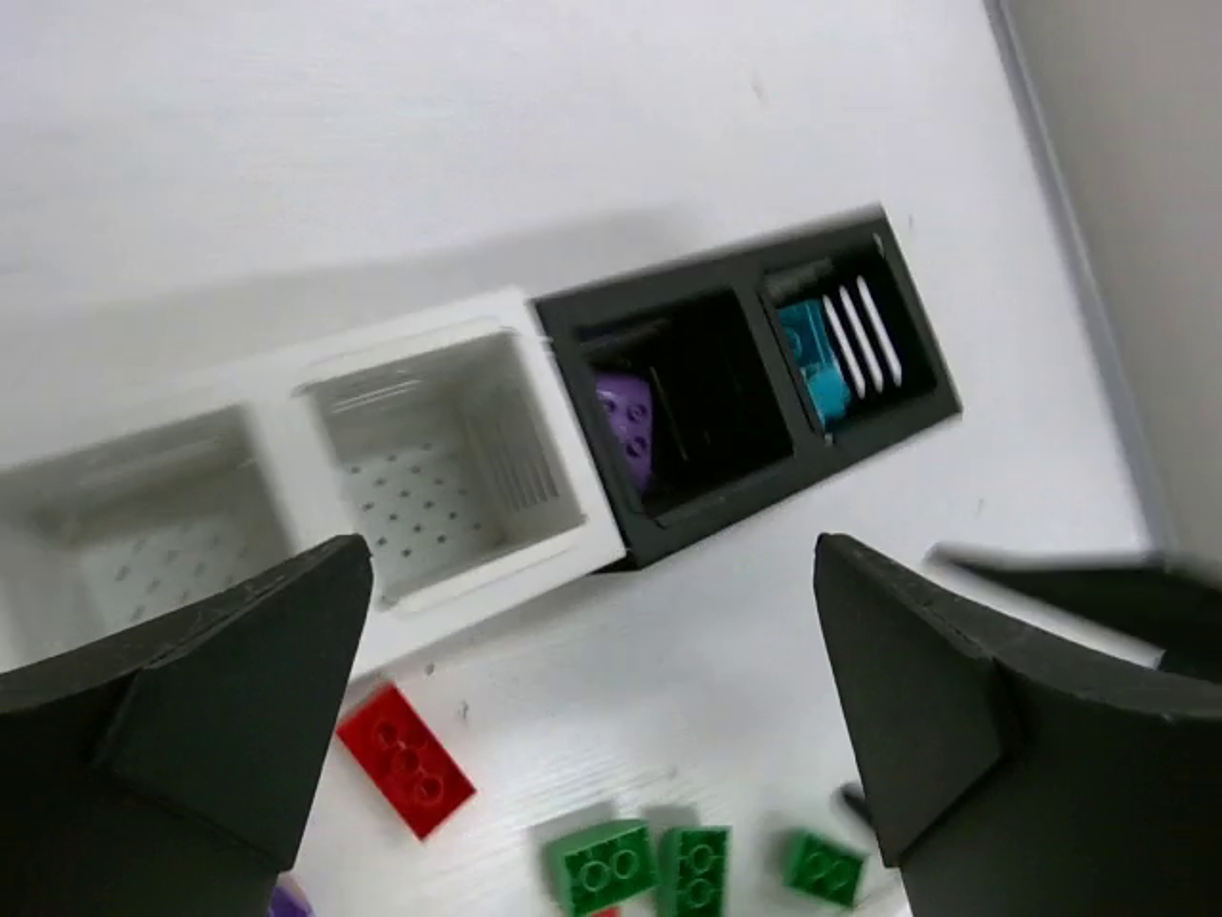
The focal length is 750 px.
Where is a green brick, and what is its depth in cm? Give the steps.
Location: (604, 864)
Edge pixels: (554, 883), (652, 850)
Apparent span = sqrt((652 - 554)^2 + (883 - 850)^2) = 103 px
Physical span: about 5.0 cm
Depth = focal length * physical span / apparent span = 750 * 5.0 / 103 = 36.4 cm
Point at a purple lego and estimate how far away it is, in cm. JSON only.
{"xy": [625, 396], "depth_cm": 33.4}
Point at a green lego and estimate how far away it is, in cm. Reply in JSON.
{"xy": [821, 870], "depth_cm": 40.4}
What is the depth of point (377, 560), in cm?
33.7
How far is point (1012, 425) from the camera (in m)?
0.56
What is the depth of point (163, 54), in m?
0.36
